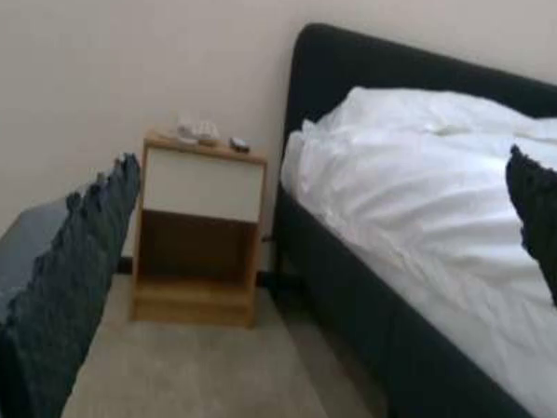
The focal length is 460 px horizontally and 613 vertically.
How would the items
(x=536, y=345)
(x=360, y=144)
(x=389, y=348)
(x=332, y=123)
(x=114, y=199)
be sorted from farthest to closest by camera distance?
(x=332, y=123)
(x=360, y=144)
(x=389, y=348)
(x=536, y=345)
(x=114, y=199)

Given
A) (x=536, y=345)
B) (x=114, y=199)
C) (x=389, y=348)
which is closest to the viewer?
(x=114, y=199)

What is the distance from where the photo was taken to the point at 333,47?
174.6 centimetres

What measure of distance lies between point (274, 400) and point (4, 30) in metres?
1.287

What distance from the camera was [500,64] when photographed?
2.000m

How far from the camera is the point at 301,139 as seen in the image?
1.622 meters

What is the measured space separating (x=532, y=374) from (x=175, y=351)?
0.999m

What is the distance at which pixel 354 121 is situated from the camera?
1470mm

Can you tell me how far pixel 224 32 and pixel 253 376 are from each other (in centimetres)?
95.7

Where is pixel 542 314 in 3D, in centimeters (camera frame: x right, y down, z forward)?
(31.9, 9.5, 54.2)

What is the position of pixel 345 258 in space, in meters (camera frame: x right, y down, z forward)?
(0.166, 0.089, 1.123)

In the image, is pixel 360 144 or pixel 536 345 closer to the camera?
pixel 536 345

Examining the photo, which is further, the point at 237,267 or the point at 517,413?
the point at 237,267

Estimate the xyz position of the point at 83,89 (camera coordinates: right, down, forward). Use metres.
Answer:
(-0.696, -0.323, 1.619)

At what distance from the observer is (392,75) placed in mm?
1814

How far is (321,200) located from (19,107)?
3.631 feet

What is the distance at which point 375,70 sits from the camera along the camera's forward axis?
1795 mm

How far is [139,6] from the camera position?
1616 mm

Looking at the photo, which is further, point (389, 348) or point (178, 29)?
point (178, 29)

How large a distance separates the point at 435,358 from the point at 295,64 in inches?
45.62

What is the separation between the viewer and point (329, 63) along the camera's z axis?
1745 millimetres

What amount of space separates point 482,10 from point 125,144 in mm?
1556

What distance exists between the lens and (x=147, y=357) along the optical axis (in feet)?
4.179
